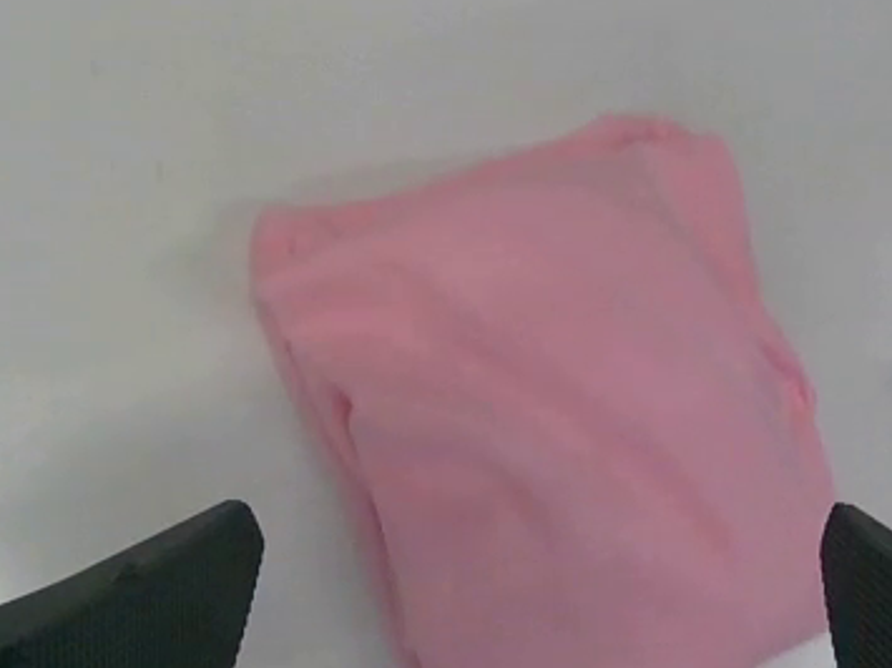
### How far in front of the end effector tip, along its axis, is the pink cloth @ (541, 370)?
Only counting the approach direction, the pink cloth is forward of the fingertip plane by 13.3 cm.

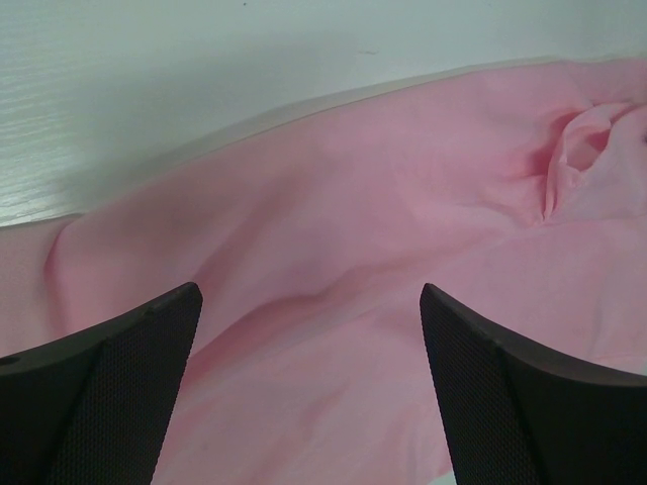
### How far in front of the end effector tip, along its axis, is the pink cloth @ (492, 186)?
Only counting the approach direction, the pink cloth is forward of the fingertip plane by 14.5 cm.

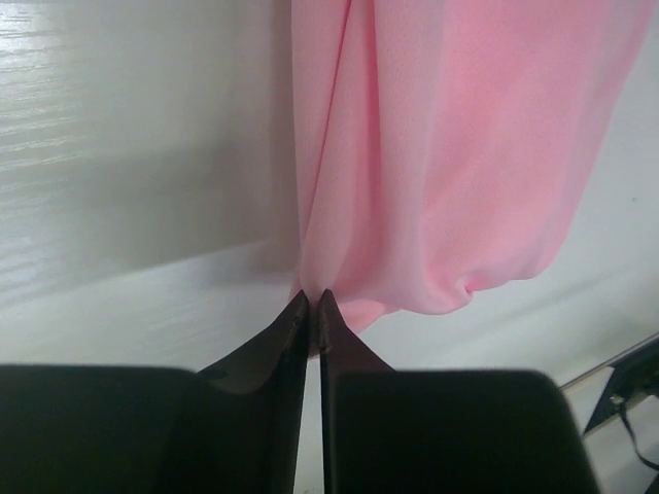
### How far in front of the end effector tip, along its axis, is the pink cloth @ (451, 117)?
Only counting the approach direction, the pink cloth is forward of the fingertip plane by 7.4 cm.

